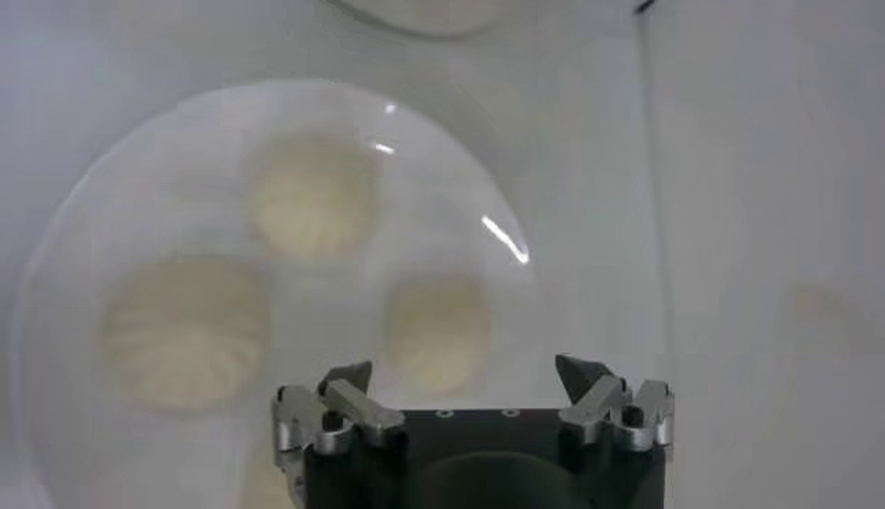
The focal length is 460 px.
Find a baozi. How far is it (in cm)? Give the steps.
Location: (439, 329)
Opposite edges: (439, 278), (439, 396)
Size in the image = 396 - 278 = 118 px
Real size ≈ 8.4 cm
Depth = focal length × real size / size in the image = 460 × 8.4 / 118 = 32.7 cm
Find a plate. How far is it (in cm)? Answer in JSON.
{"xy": [154, 180], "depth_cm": 24.3}
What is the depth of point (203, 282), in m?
0.26
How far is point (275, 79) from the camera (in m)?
0.30
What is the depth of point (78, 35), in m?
0.25
